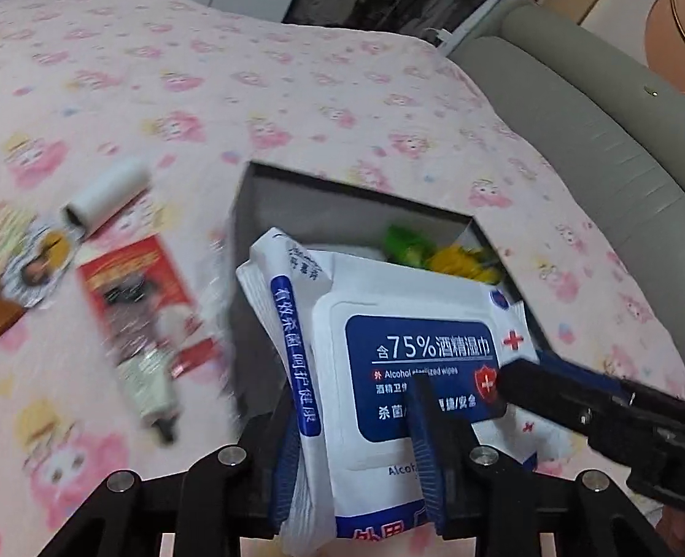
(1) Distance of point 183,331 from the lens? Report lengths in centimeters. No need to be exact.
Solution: 30 cm
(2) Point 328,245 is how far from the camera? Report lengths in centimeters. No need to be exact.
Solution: 42 cm
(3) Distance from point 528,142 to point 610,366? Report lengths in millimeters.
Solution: 712 mm
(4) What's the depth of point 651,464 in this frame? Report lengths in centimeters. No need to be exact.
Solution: 7 cm
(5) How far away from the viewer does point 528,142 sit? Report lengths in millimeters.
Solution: 905 mm
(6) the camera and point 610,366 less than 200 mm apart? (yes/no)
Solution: no
